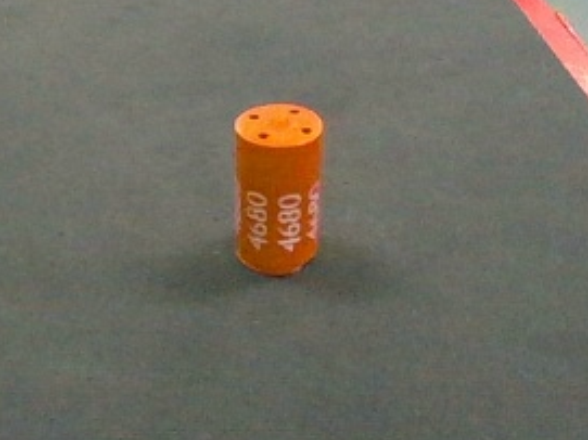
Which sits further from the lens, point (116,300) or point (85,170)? point (85,170)
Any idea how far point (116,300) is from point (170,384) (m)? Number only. 0.06
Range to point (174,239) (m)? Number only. 0.47
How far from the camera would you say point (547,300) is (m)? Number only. 0.44
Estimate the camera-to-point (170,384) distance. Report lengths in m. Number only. 0.38
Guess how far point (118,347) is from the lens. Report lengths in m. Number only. 0.40
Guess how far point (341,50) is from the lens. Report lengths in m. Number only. 0.72
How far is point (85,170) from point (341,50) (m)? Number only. 0.27
